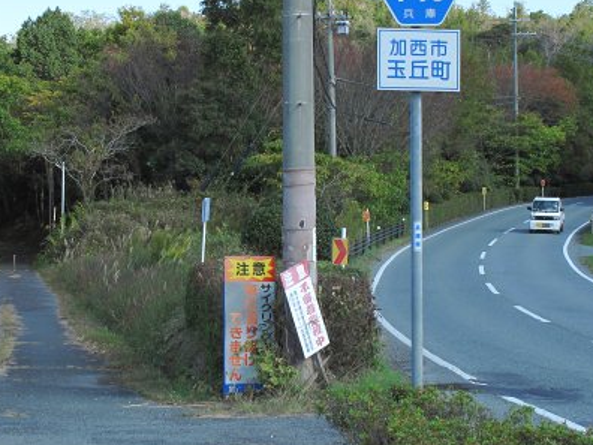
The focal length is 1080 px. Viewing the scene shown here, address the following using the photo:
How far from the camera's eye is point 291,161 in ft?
39.2

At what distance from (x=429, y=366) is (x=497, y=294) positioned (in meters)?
13.1

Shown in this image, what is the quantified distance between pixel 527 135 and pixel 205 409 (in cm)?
6707

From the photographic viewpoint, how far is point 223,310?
40.0 feet

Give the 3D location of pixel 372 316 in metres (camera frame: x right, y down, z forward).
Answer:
(0.89, 1.11, 12.90)

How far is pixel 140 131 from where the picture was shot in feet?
184

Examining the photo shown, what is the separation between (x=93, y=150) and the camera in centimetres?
5206

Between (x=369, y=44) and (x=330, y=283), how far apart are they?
47476mm

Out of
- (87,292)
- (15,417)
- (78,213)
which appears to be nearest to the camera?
(15,417)

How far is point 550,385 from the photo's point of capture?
14.6 metres

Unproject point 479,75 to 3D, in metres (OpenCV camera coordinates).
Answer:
(11.88, -9.53, 70.75)

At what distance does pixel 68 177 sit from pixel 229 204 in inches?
662

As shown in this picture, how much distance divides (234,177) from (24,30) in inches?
948

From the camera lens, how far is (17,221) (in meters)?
74.0

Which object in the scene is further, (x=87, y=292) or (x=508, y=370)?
(x=87, y=292)

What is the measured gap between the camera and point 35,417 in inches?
441

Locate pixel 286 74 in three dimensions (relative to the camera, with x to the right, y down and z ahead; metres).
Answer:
(-0.11, -1.66, 12.04)

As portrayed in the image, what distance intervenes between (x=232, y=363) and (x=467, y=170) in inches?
2247

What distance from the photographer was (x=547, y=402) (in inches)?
518

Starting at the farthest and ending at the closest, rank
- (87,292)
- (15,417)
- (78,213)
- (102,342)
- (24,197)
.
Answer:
1. (24,197)
2. (78,213)
3. (87,292)
4. (102,342)
5. (15,417)

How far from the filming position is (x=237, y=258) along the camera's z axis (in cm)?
1215

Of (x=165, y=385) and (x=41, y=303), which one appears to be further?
(x=41, y=303)

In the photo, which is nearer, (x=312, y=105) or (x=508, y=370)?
(x=312, y=105)
